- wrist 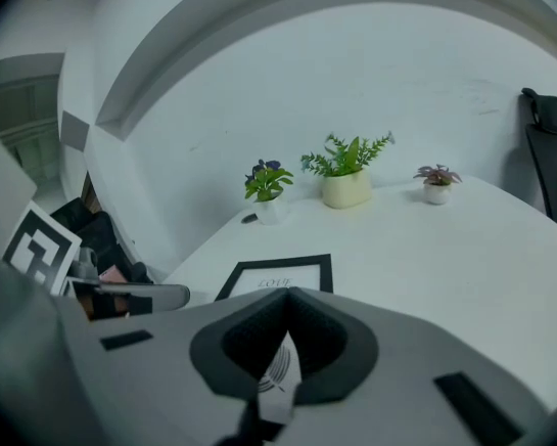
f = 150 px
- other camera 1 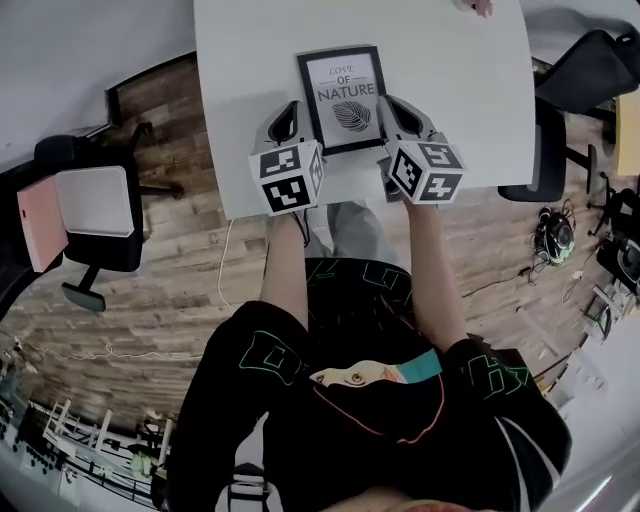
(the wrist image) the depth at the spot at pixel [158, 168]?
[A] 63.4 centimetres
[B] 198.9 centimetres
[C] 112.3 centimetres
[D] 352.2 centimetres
A
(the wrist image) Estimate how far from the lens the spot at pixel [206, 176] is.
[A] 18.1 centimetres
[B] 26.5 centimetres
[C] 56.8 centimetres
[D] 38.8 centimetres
C
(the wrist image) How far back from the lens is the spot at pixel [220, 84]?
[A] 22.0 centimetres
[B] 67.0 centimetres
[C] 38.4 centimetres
C
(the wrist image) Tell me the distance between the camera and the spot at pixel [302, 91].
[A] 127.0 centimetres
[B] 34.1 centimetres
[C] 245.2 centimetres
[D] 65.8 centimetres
B
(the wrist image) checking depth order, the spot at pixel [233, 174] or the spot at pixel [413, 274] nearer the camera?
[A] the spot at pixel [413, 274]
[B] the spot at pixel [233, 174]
A
